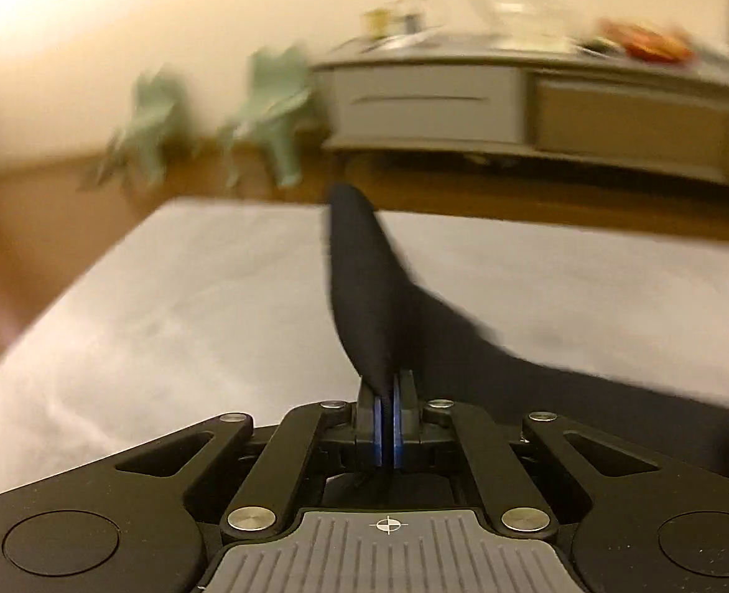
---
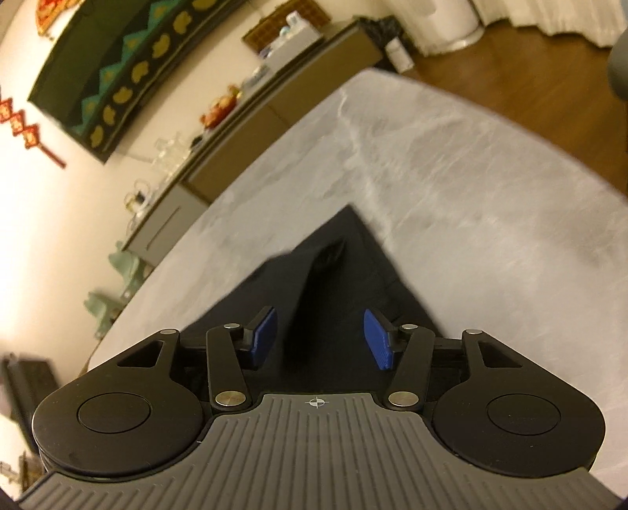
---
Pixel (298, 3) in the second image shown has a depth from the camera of 107.6 centimetres.
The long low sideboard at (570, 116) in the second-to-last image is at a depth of 106.4 centimetres.
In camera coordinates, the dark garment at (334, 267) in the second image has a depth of 20.7 centimetres.
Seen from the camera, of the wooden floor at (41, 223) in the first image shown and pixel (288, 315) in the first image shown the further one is the wooden floor at (41, 223) in the first image shown.
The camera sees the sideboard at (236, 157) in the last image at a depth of 128.7 centimetres.
